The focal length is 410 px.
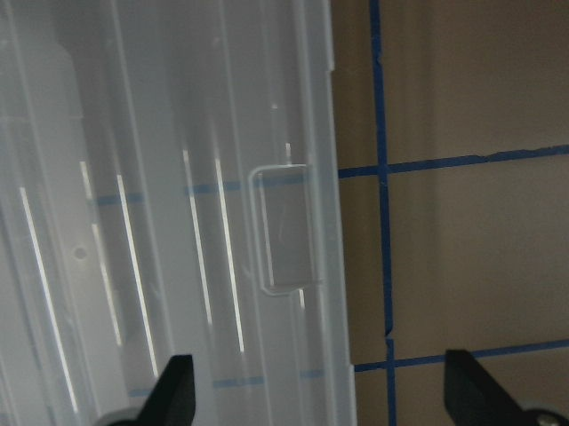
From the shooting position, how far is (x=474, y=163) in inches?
17.36

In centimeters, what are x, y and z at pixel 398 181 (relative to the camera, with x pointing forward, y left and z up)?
(44.4, -11.8, 3.1)

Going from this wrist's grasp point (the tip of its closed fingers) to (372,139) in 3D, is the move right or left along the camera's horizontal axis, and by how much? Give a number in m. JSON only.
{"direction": "right", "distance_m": 0.076}

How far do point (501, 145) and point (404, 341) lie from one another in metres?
0.248

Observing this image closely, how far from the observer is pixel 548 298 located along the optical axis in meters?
0.478

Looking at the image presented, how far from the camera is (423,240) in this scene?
1.507 ft

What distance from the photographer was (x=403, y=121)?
430 millimetres

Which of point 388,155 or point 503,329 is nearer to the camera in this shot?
point 388,155

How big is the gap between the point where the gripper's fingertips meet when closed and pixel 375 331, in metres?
0.346

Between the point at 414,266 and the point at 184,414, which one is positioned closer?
the point at 184,414

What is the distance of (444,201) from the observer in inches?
17.71

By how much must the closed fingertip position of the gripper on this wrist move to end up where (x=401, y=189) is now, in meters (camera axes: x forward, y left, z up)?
(0.286, -0.110, 0.083)

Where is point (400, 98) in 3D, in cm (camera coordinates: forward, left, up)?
(42.4, -11.4, 11.6)

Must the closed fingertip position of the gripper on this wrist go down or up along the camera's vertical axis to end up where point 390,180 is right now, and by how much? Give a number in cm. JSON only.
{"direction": "up", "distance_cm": 9.2}

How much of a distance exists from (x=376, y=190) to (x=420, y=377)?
24.0 cm

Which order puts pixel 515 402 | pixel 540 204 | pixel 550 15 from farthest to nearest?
pixel 540 204, pixel 550 15, pixel 515 402

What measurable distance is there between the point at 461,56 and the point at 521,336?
0.332 m

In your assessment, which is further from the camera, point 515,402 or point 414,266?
point 414,266

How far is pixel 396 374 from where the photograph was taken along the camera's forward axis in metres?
0.496

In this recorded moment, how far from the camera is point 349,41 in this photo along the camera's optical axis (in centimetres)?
41.1

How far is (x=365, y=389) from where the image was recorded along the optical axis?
498 millimetres

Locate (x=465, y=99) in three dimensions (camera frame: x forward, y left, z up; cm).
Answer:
(42.6, -18.2, 11.5)

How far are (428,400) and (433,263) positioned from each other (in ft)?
0.589

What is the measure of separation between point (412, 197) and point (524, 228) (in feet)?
0.438

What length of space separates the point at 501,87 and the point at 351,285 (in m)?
0.264

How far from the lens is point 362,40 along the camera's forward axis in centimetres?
41.1

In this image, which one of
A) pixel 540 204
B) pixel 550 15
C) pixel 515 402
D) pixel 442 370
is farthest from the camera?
pixel 442 370
